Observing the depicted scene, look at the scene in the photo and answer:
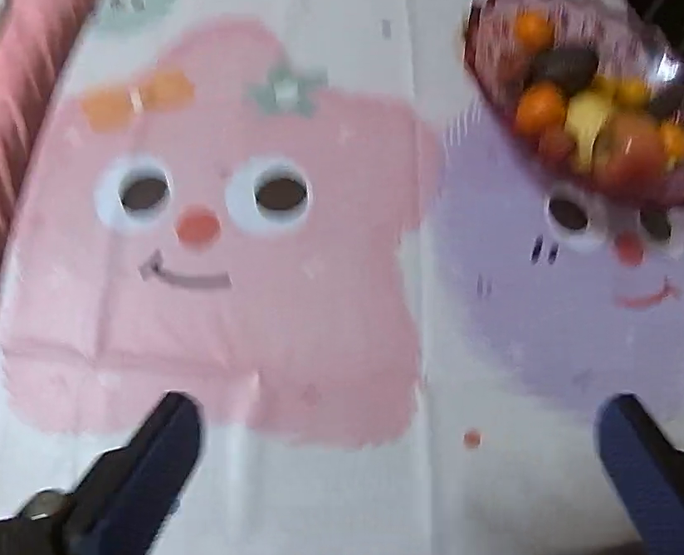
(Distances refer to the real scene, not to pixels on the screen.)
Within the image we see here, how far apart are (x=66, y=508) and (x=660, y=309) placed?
0.456 metres

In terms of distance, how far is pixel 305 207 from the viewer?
0.396 m

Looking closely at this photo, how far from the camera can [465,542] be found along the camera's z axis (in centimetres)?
31.6

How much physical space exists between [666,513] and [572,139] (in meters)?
0.364

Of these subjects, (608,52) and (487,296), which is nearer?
(487,296)

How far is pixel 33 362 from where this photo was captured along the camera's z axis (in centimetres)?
33.5

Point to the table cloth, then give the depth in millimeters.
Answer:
[248,294], 368 millimeters

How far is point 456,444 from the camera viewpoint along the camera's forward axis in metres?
0.341

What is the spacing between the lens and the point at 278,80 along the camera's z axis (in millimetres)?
440

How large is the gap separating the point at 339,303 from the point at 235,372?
0.090 m

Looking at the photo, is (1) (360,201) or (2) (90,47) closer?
(1) (360,201)

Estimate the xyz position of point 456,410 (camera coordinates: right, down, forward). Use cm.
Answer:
(8.0, 9.5, 35.0)

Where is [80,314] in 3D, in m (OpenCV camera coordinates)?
(-0.199, 0.029, 0.351)

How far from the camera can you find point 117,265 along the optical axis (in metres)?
0.367

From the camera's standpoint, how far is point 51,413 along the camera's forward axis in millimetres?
324

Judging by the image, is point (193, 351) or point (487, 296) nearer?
point (193, 351)

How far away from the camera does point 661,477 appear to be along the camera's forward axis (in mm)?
79

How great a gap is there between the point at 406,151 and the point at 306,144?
8.4 cm
